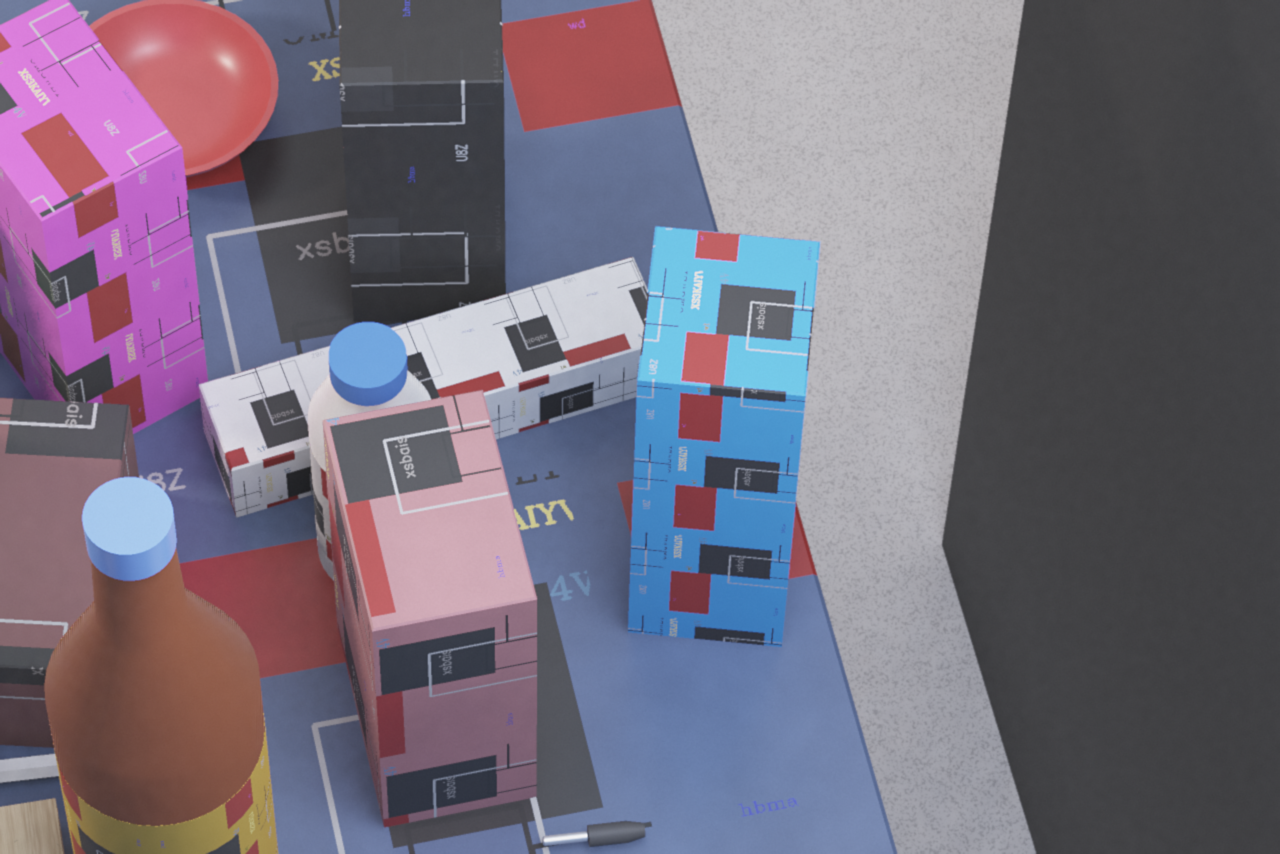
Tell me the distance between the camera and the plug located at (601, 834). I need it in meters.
1.77 m.
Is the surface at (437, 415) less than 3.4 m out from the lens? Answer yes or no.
Yes.
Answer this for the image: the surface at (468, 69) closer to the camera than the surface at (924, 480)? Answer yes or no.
Yes.
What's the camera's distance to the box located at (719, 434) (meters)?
1.69 m.
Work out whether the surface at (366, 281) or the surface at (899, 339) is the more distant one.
The surface at (899, 339).
